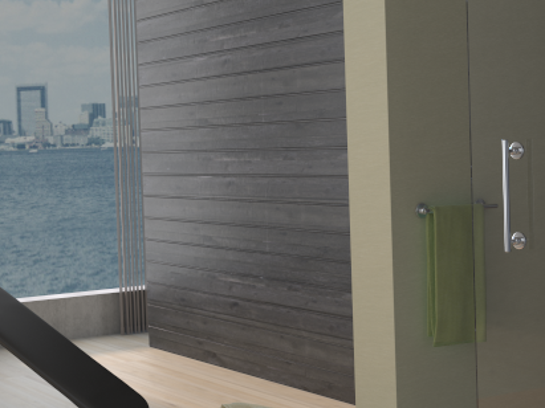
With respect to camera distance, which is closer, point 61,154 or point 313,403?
point 313,403

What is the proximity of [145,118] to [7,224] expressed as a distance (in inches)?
1174

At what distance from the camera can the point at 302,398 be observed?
5.44 m

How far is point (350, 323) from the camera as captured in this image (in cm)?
527

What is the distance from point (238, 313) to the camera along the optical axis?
19.8 ft

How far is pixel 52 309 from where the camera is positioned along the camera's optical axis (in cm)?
706

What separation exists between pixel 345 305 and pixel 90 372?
1190mm

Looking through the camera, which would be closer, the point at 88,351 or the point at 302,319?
the point at 302,319

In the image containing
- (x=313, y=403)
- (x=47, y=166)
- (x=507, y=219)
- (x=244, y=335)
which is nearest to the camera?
(x=507, y=219)

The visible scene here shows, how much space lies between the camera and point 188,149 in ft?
20.8

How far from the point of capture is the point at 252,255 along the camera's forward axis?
5.88 meters

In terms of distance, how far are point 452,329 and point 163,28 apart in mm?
3292

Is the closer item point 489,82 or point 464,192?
point 489,82

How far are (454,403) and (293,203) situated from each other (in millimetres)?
1939

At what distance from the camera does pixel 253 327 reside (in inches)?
233

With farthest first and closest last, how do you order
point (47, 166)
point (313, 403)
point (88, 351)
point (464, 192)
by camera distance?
point (47, 166), point (88, 351), point (313, 403), point (464, 192)

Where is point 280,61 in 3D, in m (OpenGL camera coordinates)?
(0.03, 0.67, -5.58)

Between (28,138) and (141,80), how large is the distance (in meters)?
29.6

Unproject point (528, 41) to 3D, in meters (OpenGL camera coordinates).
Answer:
(0.66, 0.42, -3.19)

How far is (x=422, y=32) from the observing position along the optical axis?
3684mm

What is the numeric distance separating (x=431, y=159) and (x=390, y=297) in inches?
17.5

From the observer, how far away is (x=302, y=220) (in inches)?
217

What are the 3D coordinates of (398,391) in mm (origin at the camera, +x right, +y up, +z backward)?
(378, -571, -3671)
